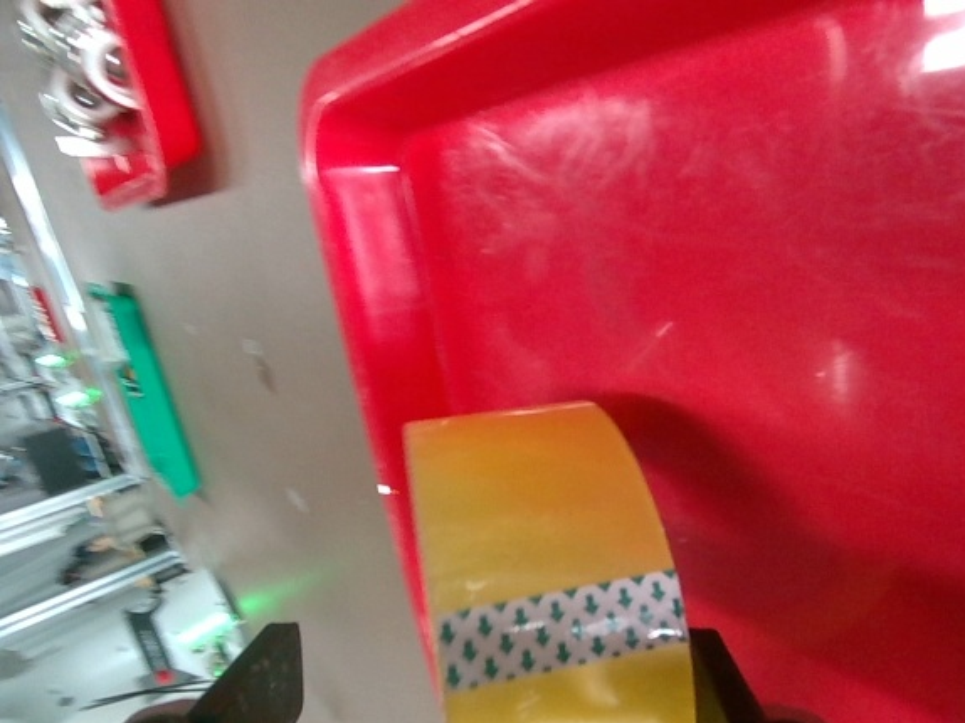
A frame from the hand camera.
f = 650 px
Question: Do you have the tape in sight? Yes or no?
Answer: Yes.

